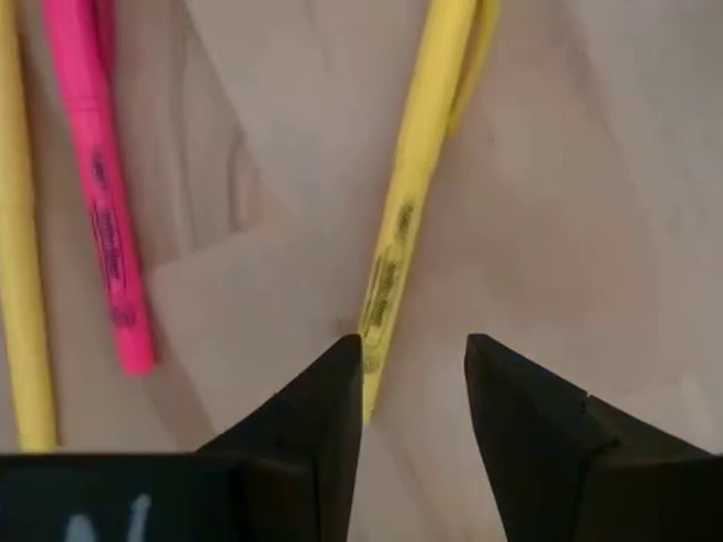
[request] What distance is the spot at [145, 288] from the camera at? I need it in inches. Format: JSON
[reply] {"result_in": 5.7}
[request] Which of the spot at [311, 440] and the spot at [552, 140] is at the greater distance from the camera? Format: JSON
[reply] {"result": "spot at [552, 140]"}
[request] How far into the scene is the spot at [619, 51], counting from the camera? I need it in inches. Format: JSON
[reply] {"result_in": 5.1}
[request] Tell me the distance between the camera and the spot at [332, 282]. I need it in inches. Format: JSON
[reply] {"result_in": 5.6}
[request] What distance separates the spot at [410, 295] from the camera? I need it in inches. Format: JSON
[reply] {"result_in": 5.5}
